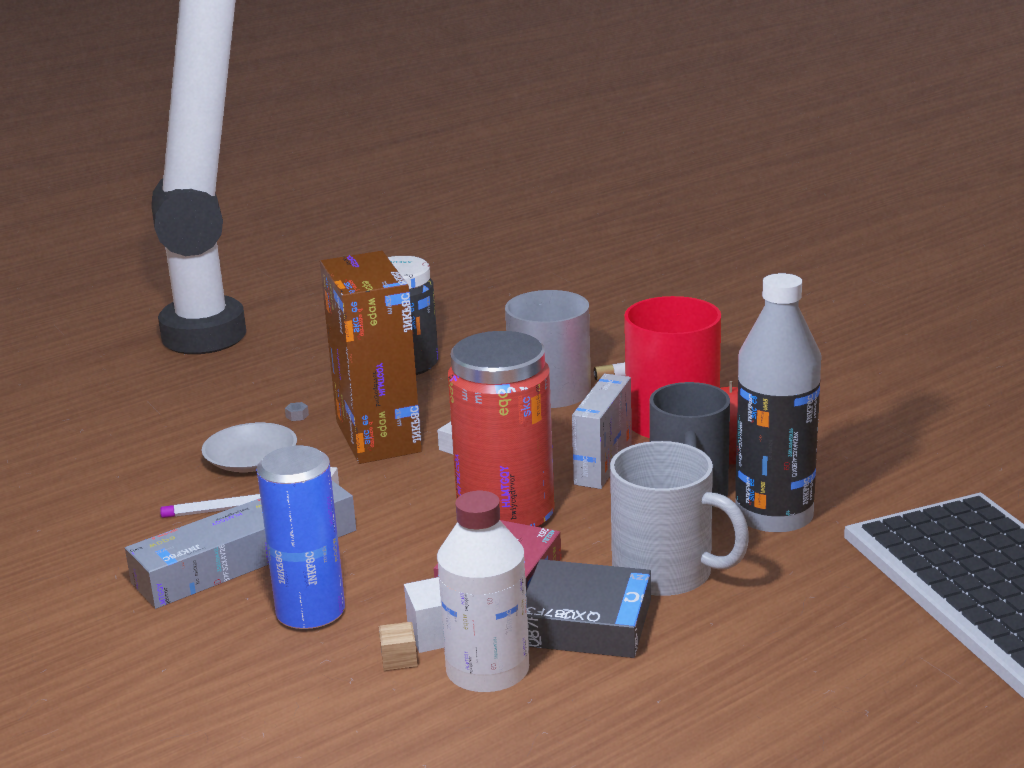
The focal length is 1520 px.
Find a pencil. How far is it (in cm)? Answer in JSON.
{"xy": [205, 506], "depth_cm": 131.1}
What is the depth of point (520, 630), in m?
1.066
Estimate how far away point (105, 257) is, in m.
1.897
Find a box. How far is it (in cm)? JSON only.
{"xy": [211, 551], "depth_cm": 119.7}
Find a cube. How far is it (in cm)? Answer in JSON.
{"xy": [398, 646], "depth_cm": 109.1}
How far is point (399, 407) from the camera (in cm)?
137.2
